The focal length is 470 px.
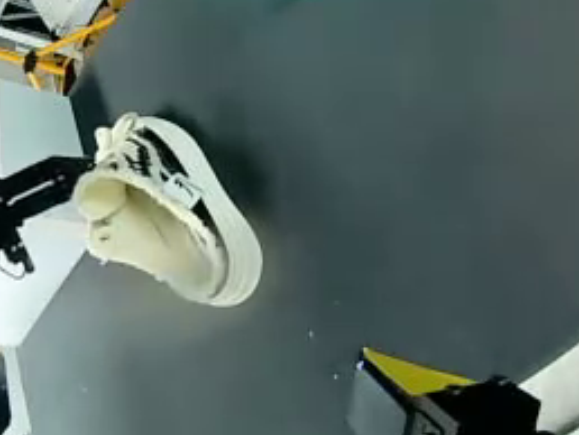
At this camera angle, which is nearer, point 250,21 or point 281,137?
point 281,137

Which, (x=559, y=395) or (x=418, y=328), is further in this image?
(x=559, y=395)

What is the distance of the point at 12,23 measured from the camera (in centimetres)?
216.7

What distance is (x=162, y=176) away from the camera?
1.300ft

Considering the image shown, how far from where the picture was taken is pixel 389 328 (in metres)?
0.325

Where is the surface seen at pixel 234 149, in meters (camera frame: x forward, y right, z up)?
(0.449, -0.052, 0.066)

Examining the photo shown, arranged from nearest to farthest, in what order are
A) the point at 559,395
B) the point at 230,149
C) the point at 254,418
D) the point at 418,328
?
the point at 418,328 → the point at 254,418 → the point at 230,149 → the point at 559,395

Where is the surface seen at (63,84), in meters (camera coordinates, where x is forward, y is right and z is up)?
(2.161, -1.140, 0.693)

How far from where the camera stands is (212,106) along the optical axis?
478 mm

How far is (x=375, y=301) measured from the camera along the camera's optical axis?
0.335 metres

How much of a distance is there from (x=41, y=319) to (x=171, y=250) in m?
0.441

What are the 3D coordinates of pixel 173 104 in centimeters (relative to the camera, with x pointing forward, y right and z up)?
(52.2, -13.1, 13.1)

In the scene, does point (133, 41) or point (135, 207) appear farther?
point (133, 41)

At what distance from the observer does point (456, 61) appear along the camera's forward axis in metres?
0.313

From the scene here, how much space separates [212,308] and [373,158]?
8.19 inches

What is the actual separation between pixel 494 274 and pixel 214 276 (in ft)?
0.727

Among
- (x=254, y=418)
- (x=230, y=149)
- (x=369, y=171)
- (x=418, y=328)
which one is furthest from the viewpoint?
(x=230, y=149)

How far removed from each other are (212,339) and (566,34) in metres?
0.391

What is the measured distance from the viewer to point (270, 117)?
0.424 metres

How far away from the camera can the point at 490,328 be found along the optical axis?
0.280 metres

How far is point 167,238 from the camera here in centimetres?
40.1

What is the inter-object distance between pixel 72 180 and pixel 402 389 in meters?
0.373

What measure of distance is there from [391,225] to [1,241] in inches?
12.15
